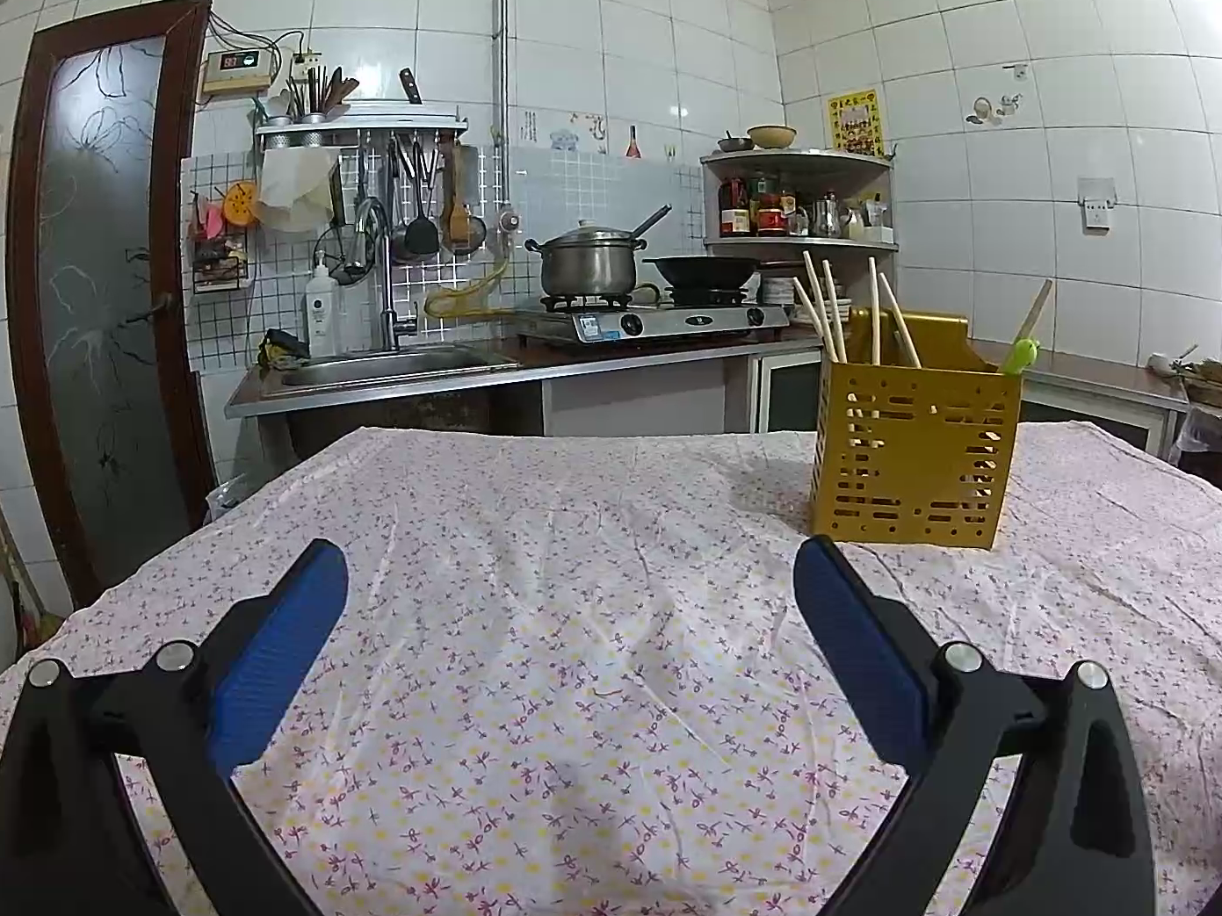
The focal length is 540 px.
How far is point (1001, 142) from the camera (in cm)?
123.8
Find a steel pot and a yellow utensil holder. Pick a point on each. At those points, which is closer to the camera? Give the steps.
Steel pot: at (584, 262), depth ≈ 130.9 cm
Yellow utensil holder: at (911, 444), depth ≈ 32.0 cm
Depths: 32.0 < 130.9
Answer: yellow utensil holder
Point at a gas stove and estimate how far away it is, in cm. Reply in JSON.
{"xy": [579, 325], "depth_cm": 118.0}
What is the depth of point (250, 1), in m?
1.08
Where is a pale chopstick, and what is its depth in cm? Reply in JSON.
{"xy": [907, 342], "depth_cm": 36.2}
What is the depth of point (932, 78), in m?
1.40
